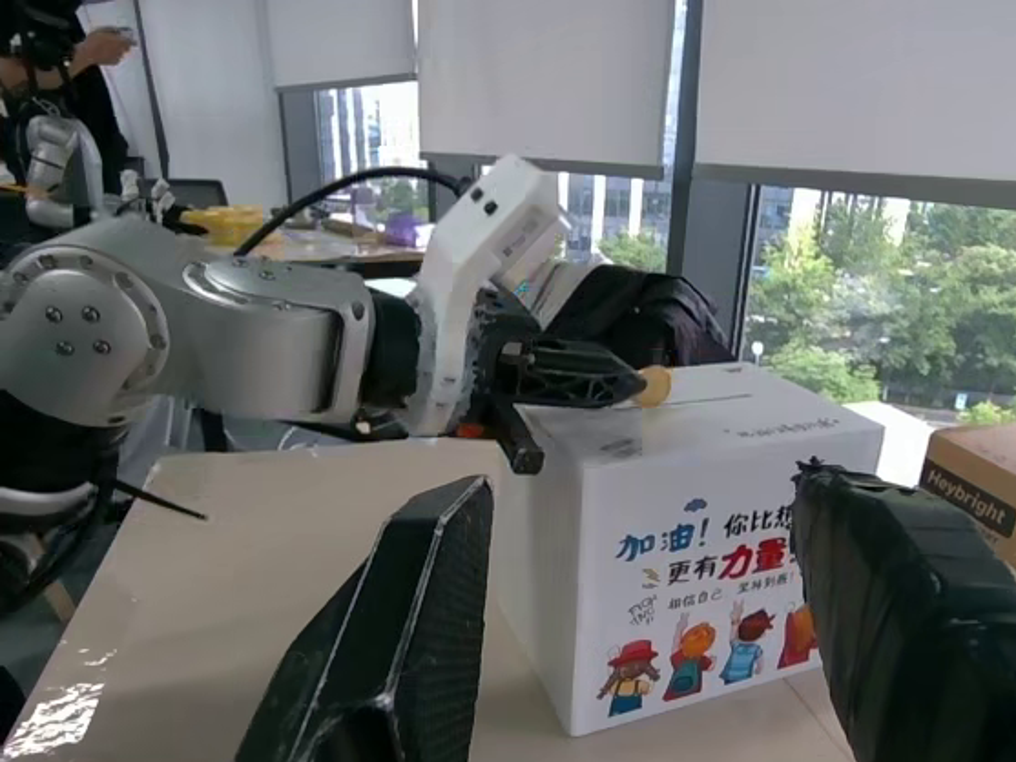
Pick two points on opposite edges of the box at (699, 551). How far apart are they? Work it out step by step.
Real span: about 15.0 cm
Edges: (661, 406), (736, 690)
Span in the image = sqrt((736 - 661)^2 + (690 - 406)^2) = 294 px
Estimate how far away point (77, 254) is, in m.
0.22
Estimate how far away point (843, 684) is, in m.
0.08
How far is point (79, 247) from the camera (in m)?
0.22
